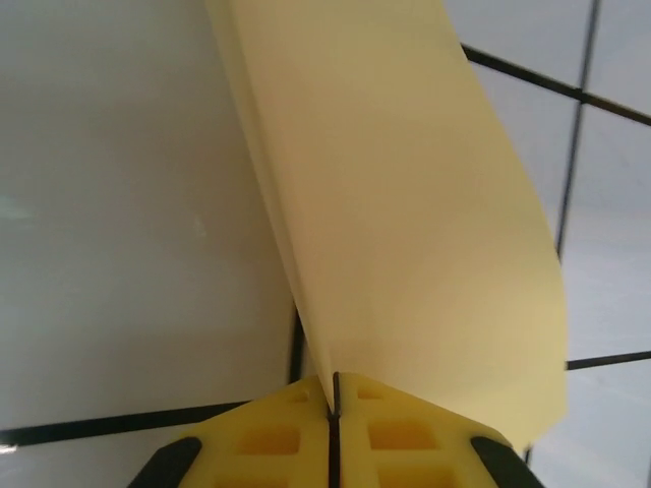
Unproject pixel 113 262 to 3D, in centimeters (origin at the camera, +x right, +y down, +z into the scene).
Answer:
(-4.3, 0.3, 8.2)

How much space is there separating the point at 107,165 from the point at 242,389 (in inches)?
2.32

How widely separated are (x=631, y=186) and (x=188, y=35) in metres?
0.173

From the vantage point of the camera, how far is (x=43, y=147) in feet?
0.244

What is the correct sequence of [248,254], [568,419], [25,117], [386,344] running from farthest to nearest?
[568,419]
[386,344]
[248,254]
[25,117]

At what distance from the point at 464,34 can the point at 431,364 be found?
0.098 metres

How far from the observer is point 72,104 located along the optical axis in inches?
2.97

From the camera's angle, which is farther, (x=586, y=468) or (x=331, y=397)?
(x=586, y=468)

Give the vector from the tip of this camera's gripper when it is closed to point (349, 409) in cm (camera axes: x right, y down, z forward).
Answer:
(0.2, -0.5, -2.1)

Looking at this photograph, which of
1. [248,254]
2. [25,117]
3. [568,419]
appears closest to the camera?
[25,117]

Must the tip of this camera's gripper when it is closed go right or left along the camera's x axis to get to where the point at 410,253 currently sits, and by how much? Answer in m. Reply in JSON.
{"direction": "right", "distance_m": 0.022}

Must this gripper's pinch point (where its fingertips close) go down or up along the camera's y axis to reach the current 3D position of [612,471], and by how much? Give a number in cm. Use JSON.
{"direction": "down", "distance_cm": 6.8}

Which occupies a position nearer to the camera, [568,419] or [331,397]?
[331,397]

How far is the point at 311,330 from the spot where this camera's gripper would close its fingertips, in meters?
0.018

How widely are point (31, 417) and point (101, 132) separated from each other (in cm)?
5.8

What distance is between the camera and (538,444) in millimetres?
155

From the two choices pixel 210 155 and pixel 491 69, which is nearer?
pixel 210 155

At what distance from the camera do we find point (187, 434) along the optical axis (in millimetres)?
66

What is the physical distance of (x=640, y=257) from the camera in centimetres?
17.1

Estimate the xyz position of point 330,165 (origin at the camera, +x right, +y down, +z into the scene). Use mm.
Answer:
(1, -21, 101)

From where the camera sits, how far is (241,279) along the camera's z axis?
0.309 ft

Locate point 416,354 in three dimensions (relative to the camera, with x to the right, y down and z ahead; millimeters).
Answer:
(27, 32, 120)

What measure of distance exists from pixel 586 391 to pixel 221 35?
186 mm

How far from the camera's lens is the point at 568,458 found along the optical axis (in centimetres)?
16.5

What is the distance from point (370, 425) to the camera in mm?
68

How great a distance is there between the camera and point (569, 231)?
14.7 centimetres

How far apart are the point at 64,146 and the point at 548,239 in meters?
0.145
